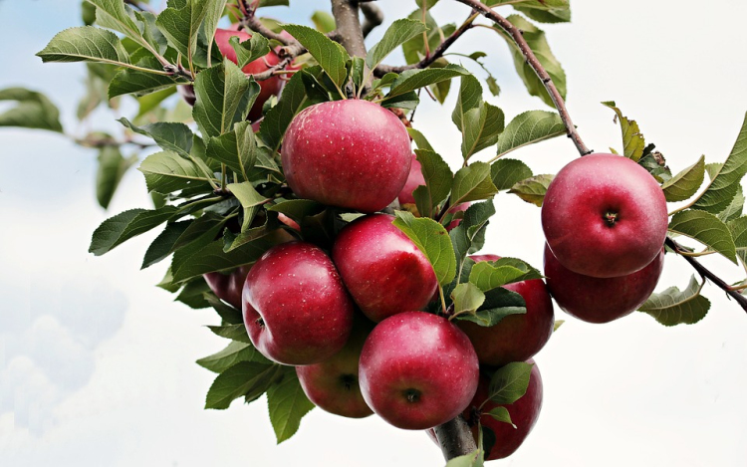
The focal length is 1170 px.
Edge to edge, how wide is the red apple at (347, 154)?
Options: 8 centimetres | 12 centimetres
8 centimetres
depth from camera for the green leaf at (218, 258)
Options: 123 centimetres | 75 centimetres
75 centimetres
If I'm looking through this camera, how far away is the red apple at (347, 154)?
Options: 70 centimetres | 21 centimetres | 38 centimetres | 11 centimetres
70 centimetres
